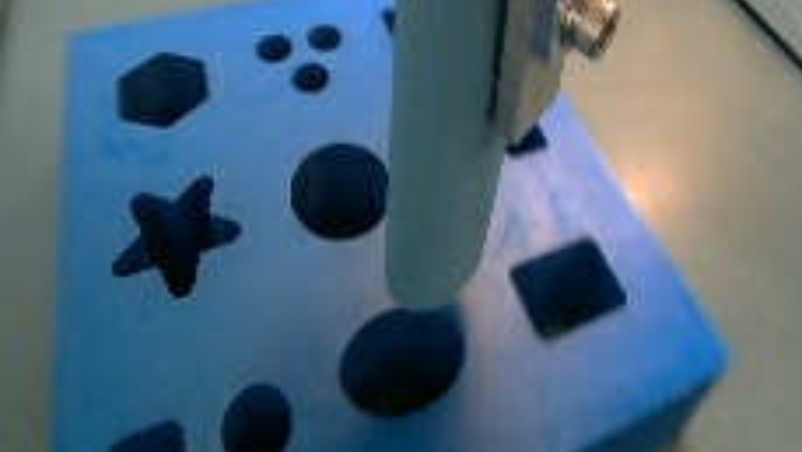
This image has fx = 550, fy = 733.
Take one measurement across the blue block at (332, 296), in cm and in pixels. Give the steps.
True span ≈ 24.0 cm
Edge pixels: (61, 296), (688, 296)
Span in the image = 688 − 61 = 627 px
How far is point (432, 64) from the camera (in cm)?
12.7
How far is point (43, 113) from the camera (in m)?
0.31
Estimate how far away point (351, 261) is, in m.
0.22
